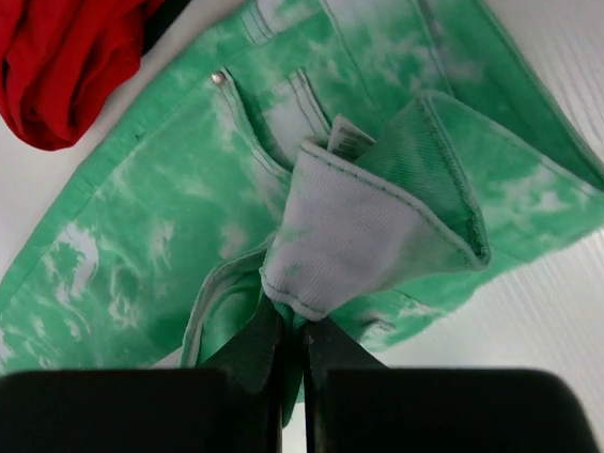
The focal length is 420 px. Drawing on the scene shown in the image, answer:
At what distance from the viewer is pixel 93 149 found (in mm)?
313

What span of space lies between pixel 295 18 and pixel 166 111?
4.17 inches

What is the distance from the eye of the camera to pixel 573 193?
0.610 ft

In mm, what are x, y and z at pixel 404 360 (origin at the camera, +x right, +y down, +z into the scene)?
(69, 91, 281)

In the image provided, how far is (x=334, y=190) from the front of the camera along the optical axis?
0.113 metres

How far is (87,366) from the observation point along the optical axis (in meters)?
0.457

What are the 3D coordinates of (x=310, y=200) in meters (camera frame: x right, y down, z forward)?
(0.002, -0.007, 0.114)

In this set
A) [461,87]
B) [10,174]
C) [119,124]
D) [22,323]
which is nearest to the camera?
[461,87]

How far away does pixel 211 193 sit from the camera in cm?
28.3

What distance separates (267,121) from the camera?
0.247 meters

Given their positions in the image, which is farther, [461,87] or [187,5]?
[187,5]

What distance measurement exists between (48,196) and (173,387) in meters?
0.392

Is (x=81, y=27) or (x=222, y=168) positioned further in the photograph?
(x=222, y=168)

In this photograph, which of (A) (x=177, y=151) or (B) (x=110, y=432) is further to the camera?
(A) (x=177, y=151)

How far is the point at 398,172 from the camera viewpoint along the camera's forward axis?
0.121 metres

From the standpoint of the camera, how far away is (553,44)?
17.9 centimetres

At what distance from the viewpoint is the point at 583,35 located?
0.175 metres

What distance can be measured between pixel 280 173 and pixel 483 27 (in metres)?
0.130

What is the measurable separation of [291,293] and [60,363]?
48.8 centimetres

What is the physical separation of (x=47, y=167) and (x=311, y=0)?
0.864 ft

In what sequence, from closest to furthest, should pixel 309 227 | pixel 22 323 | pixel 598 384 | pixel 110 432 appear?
1. pixel 110 432
2. pixel 309 227
3. pixel 598 384
4. pixel 22 323

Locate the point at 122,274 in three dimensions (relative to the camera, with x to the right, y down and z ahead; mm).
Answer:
(-153, 41, 353)
